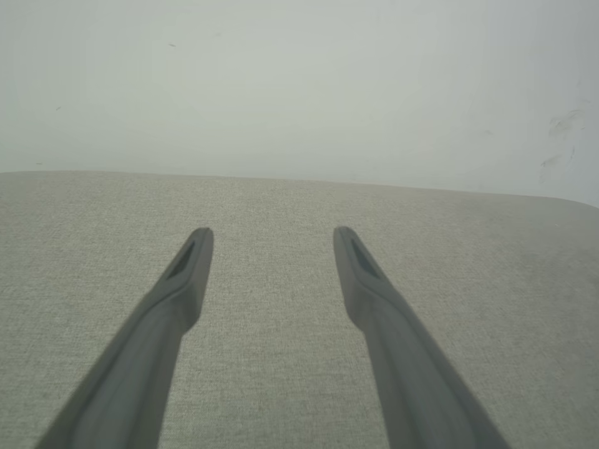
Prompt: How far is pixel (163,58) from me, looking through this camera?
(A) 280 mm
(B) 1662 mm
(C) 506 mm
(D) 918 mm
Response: (C) 506 mm

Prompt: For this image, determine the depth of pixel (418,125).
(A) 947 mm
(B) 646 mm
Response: (B) 646 mm

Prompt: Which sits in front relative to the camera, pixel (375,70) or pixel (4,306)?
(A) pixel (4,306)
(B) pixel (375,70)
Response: (A) pixel (4,306)

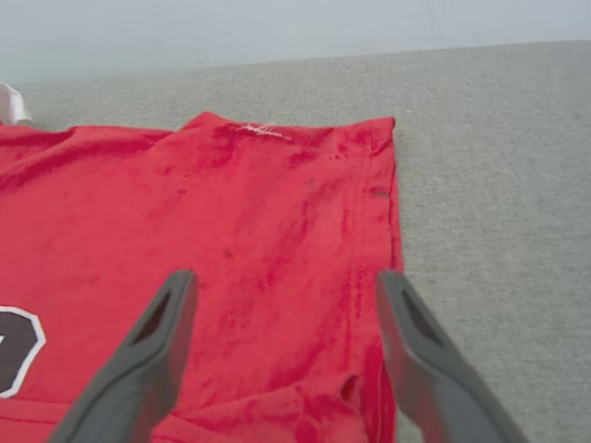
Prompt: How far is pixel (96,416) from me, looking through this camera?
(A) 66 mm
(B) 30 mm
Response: (A) 66 mm

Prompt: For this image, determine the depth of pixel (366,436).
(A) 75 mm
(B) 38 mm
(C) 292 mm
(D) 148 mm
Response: (D) 148 mm

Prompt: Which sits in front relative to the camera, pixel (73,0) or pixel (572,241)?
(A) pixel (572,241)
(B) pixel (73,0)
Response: (A) pixel (572,241)

